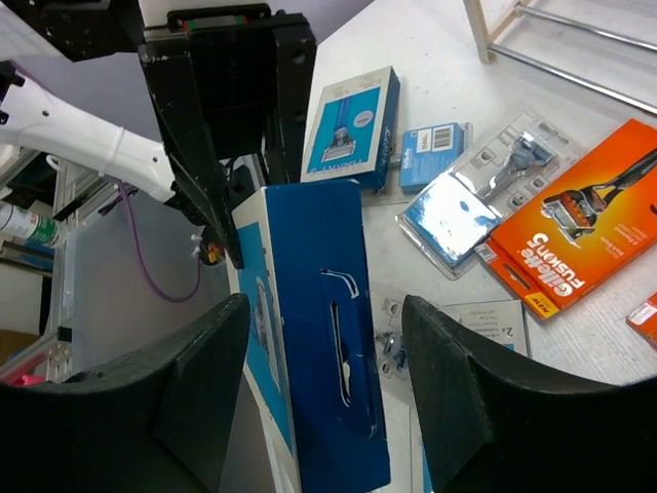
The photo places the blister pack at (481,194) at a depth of 44.4 cm.
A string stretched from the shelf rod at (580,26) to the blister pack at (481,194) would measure 22.6 cm.
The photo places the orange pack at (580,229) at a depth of 37.8 cm.
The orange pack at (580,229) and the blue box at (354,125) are 29.4 cm apart.
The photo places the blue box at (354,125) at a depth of 53.6 cm.
